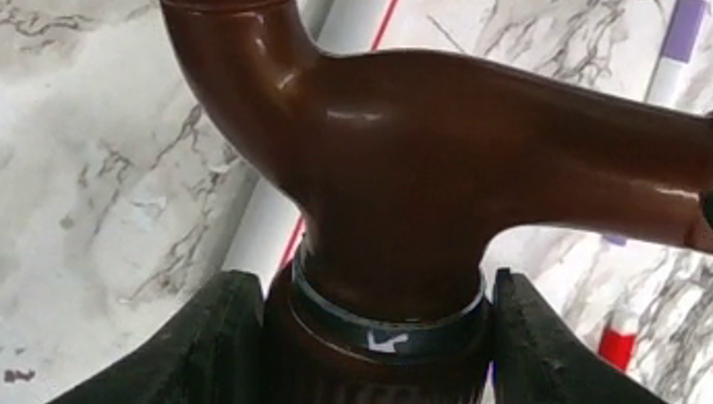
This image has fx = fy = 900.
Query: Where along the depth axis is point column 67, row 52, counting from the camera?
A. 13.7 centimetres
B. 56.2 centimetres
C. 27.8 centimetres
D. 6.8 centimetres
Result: C
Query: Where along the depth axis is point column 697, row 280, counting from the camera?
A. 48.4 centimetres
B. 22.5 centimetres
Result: A
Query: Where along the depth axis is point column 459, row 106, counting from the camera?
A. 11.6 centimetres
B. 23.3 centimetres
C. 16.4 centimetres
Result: A
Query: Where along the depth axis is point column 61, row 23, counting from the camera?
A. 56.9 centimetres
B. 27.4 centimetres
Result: B
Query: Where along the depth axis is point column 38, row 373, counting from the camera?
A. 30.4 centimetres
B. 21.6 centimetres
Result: A
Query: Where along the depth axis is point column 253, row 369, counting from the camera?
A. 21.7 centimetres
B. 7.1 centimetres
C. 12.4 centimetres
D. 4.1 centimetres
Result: C
